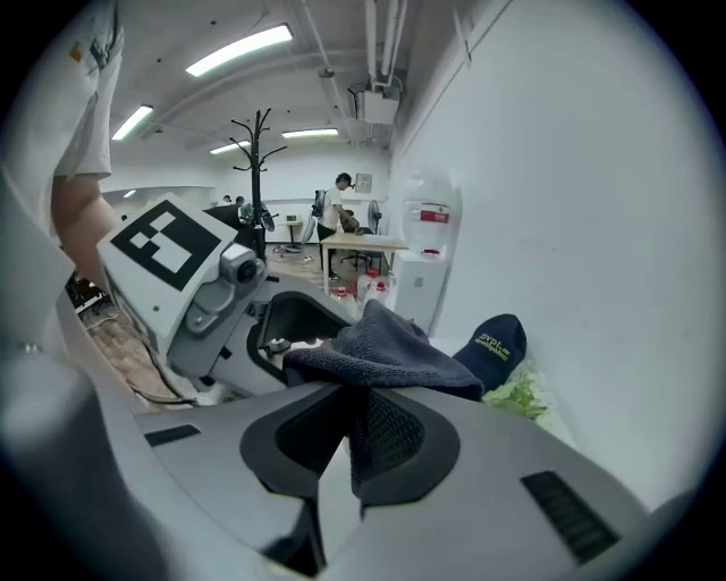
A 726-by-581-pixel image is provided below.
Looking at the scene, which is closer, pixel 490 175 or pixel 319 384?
pixel 319 384

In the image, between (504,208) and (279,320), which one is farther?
(504,208)

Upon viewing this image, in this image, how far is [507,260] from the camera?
51.2cm

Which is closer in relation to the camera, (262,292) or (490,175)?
(262,292)

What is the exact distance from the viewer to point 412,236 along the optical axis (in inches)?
40.10

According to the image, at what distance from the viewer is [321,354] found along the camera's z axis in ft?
0.332

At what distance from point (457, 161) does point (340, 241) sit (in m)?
1.476

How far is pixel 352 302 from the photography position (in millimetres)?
1451

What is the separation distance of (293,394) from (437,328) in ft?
3.681

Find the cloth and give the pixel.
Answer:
(386, 347)

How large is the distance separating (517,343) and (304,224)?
4.969 m

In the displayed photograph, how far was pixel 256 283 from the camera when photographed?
123 millimetres

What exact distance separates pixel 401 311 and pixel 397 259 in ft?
1.106

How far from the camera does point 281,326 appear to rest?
0.161 metres

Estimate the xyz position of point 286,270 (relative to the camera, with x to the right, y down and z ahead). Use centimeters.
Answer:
(-163.0, -43.7, 337.8)

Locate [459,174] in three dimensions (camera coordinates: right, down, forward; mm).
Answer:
(560, -692, 818)

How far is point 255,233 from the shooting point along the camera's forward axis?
3.203 ft

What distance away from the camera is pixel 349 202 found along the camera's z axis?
165.77 inches
